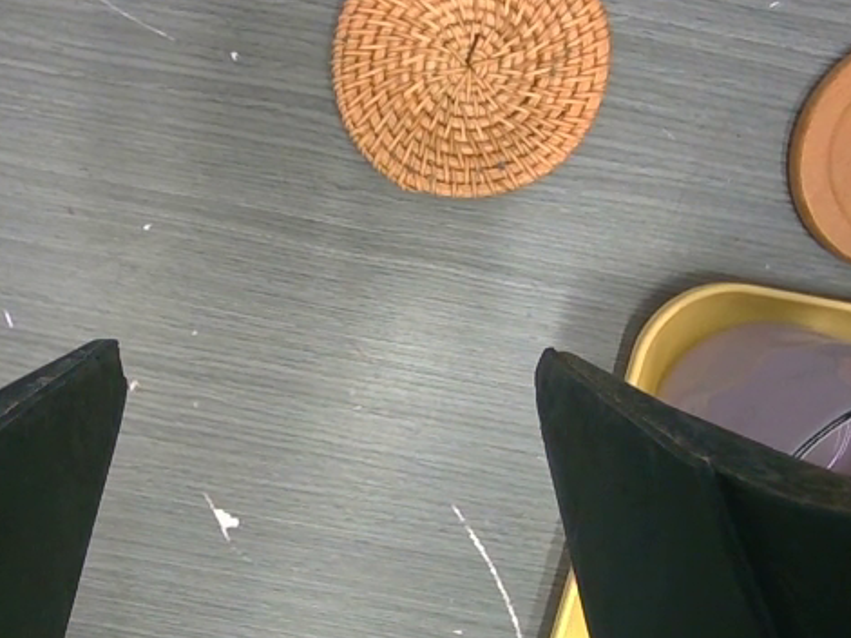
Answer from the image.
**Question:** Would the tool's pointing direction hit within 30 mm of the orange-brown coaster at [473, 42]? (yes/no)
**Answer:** No.

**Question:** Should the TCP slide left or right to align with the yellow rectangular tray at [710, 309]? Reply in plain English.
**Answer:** Right!

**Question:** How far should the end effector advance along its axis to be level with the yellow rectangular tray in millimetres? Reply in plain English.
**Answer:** Still 79 mm.

